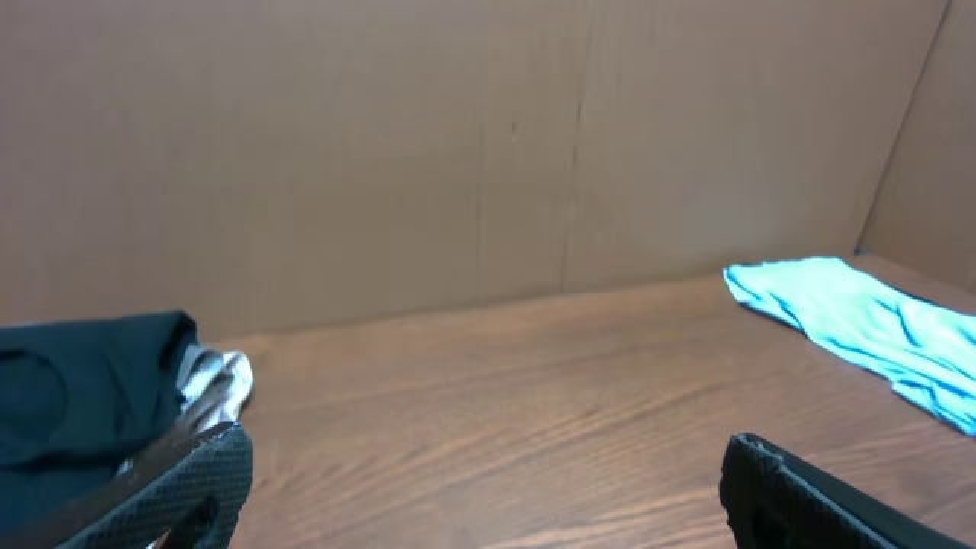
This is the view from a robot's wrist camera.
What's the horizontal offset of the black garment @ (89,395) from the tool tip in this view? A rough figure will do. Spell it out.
twenty-eight centimetres to the left

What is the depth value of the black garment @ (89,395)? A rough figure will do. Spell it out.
thirty-four centimetres

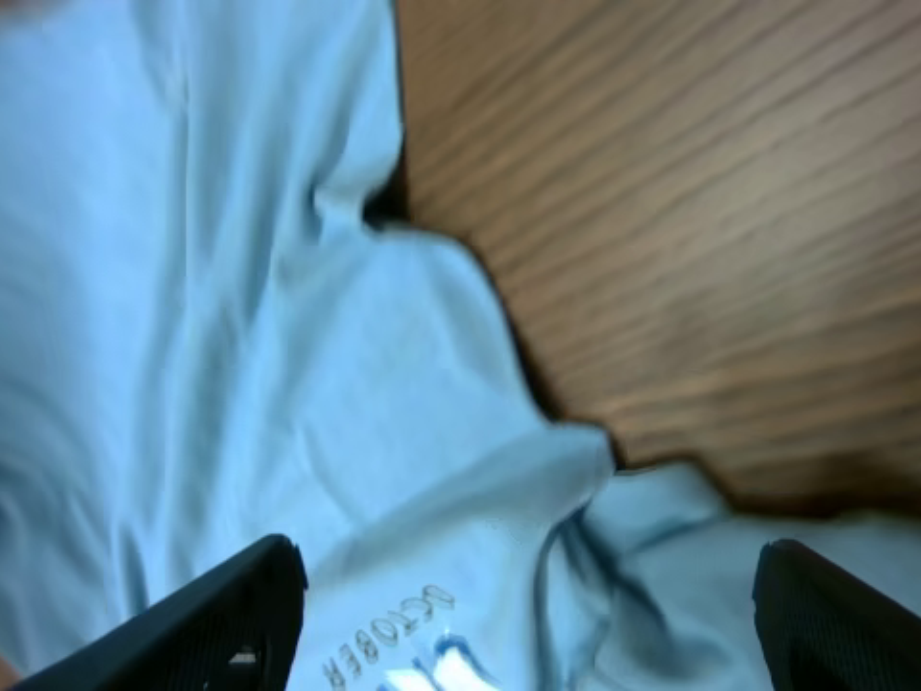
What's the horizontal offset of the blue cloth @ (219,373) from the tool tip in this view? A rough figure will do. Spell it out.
fifteen centimetres to the left

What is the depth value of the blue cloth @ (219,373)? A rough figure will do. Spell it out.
thirty-one centimetres

